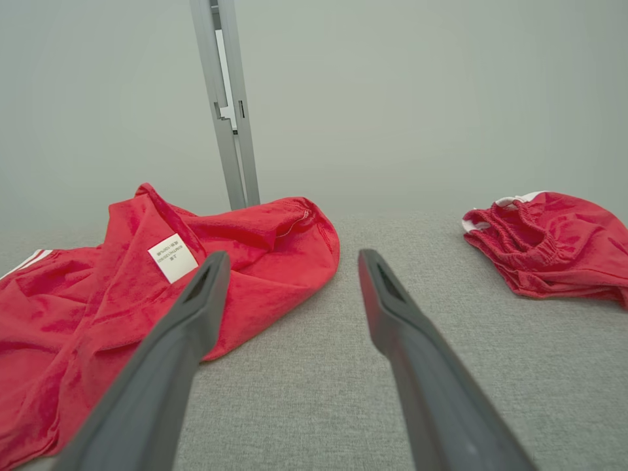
**Question:** Given 31 cm, is pixel [220, 136] nearer the camera than that?
**Answer:** Nope

**Question:** What is the distance between the camera and pixel [4, 67], in cm?
**Answer:** 63.7

**Question:** For this image, is the camera closer to the garment at [79, 308] or not, when compared with pixel [276, 48]?
**Answer:** Yep

**Question:** Which is farther away in this picture, pixel [91, 122] or pixel [72, 317]?
**Answer:** pixel [91, 122]

**Question:** Taking depth into account, what's the distance between the garment at [79, 308] and pixel [263, 137], in cm?
**Answer:** 55.5

**Question:** what depth is pixel [328, 113] at
I need it in cm.
**Answer:** 69.6

**Question:** Has pixel [263, 137] got more than 100 cm of space between it and the camera?
**Answer:** Nope

